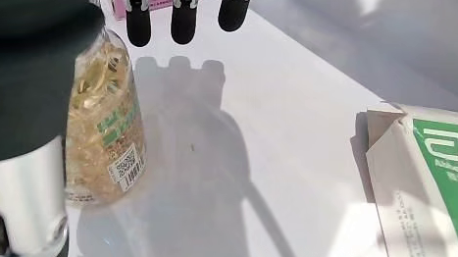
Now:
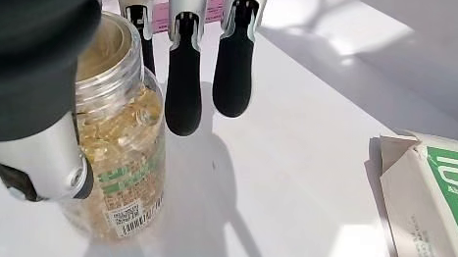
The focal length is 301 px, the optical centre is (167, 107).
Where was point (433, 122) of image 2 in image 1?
[425, 93]
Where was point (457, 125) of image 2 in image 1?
[450, 95]
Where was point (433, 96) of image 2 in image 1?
[425, 66]
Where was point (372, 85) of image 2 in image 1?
[360, 58]
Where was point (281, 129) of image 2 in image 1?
[264, 108]
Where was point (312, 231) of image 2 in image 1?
[293, 211]
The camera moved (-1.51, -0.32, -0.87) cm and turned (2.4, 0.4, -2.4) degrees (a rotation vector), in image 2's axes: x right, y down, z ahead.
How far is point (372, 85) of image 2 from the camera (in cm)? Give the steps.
Match in image 1: (360, 58)
Lens distortion: small
Without the rotation = (360, 58) rotated by (-2.4, -0.4, 2.4) degrees = (358, 79)
Shift in x = 358 - 372 = -14 px
Pixels from centre = 358 - 167 = 191 px
Depth = (focal length * move right - pixels from centre * move ahead) / shift = (301 * (-1.51) - 191 * (-0.87)) / (-14) = (-454.51 - (-166.17)) / (-14) = -288.34 / (-14) = 20.6 cm
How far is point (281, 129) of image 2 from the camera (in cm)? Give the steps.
Match in image 1: (264, 108)
Lens distortion: small
Without the rotation = (264, 108) rotated by (-2.4, -0.4, 2.4) degrees = (261, 125)
Shift in x = 261 - 281 = -20 px
Pixels from centre = 261 - 167 = 94 px
Depth = (focal length * move right - pixels from centre * move ahead) / shift = (301 * (-1.51) - 94 * (-0.87)) / (-20) = (-454.51 - (-81.78)) / (-20) = -372.73 / (-20) = 18.6 cm
